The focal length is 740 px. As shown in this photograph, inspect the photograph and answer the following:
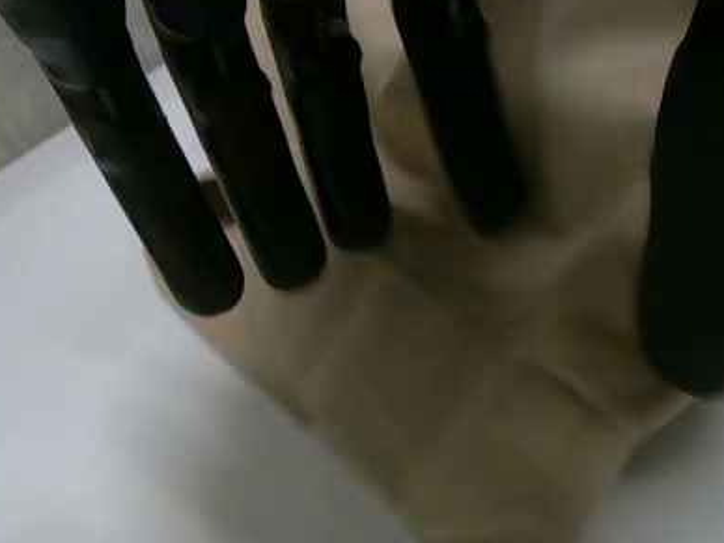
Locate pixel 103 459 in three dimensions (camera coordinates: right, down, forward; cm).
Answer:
(-6.6, 4.9, 19.0)

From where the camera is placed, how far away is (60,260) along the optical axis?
336 millimetres

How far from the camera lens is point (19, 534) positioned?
0.591 feet

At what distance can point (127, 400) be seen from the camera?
0.209m

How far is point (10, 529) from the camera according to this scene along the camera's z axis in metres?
0.184

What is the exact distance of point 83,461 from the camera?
194mm

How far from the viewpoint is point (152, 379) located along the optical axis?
0.700 feet

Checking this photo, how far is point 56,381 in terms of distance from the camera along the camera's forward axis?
238 mm

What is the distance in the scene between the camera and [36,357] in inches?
10.23

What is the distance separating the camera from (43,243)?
14.60 inches

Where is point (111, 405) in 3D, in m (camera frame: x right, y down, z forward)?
(-0.071, 0.038, 0.211)
